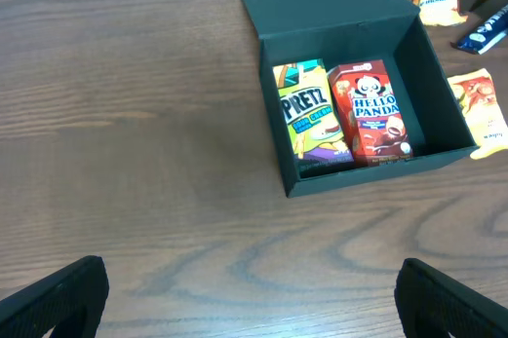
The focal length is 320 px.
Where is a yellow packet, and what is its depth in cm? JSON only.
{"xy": [471, 85], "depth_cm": 41.5}
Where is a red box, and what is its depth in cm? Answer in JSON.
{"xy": [373, 127], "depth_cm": 36.6}
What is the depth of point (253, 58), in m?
0.456
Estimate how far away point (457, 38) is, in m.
0.463
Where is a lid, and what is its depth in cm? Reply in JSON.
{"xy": [289, 10], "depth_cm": 40.7}
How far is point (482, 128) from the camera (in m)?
0.393
